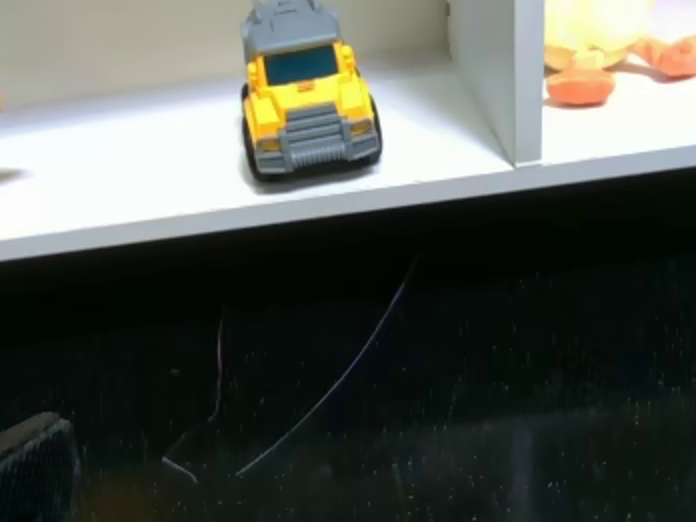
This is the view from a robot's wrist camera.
The 3D distance between the point at [309, 307] and the point at [581, 435] comes to 0.173 m.
In the real scene, the point at [181, 107] and the point at [537, 335] are separated by 0.261 m, point to point.
The point at [581, 435] sits 0.289 m from the camera.
A string stretched from the point at [611, 9] to the point at [317, 159] would measure 0.192 m.
The point at [537, 335] sits 0.349 m from the camera.
The point at [309, 307] appears at a camera distance of 0.394 m.
The nearer to the camera, of the point at [611, 9] and the point at [317, 159], is the point at [317, 159].
